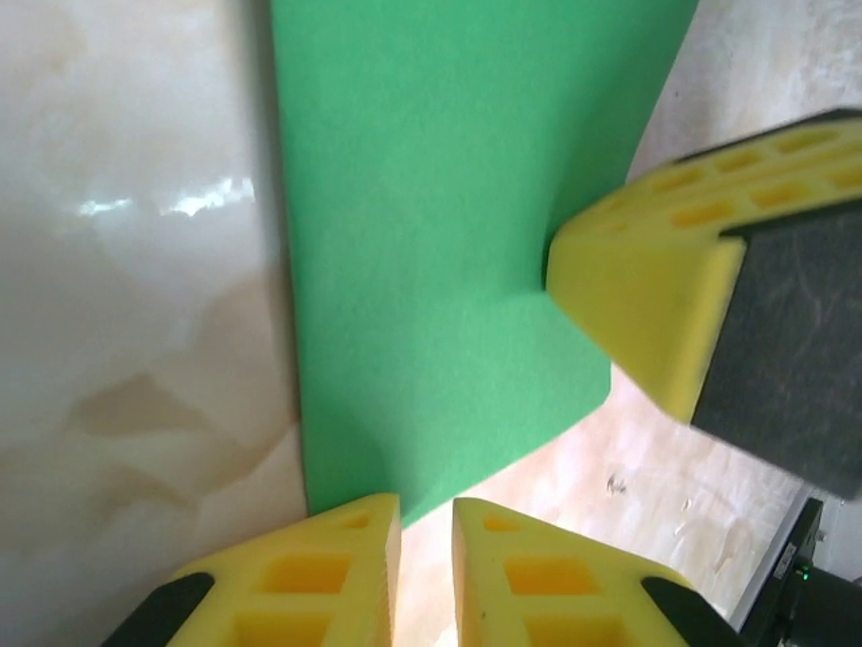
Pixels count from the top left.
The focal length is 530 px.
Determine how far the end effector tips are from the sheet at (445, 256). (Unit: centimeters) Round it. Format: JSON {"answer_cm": 5}
